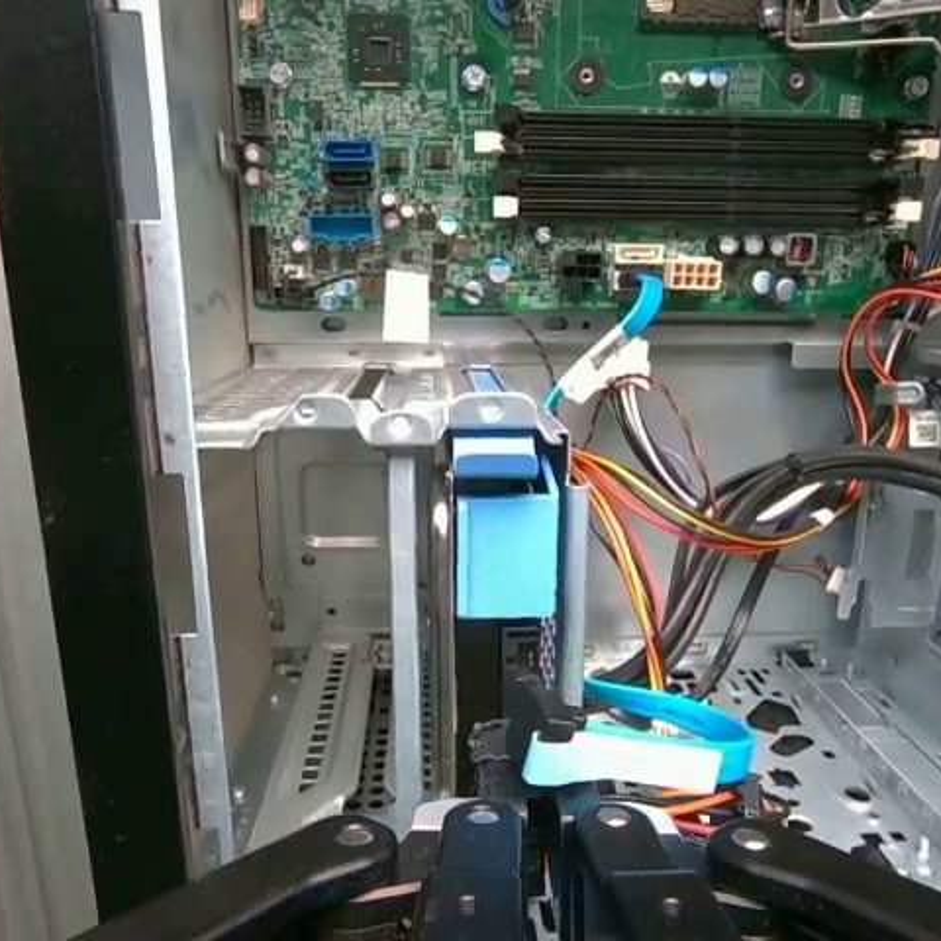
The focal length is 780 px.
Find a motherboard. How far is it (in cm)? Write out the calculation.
Location: (528, 155)
Edge pixels: (244, 159), (926, 159)
Span in pixels = 926 - 244 = 682 px
True span ≈ 24.4 cm
Distance from the camera = focal length * true span / span in pixels = 780 * 24.4 / 682 = 27.9 cm
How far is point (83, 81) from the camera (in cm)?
12.3
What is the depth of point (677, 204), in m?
0.282
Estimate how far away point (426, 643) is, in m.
0.178
